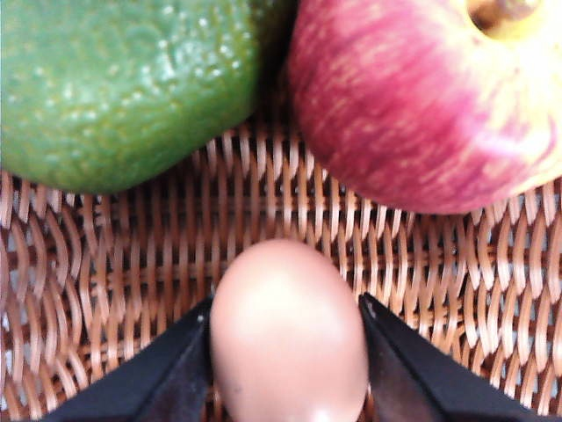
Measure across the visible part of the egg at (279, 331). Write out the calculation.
Real size ≈ 4.0 cm
Edges: (210, 331), (363, 331)
Size in pixels = 363 - 210 = 153 px
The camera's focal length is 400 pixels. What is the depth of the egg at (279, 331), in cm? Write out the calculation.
Distance = focal length × real size / size in pixels = 400 × 4.0 / 153 = 10.5 cm
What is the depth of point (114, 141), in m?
0.082
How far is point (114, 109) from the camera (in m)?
0.078
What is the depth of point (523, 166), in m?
0.070
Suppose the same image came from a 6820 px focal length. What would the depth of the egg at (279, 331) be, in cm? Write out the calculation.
Distance = focal length × real size / size in pixels = 6820 × 4.0 / 153 = 178.3 cm
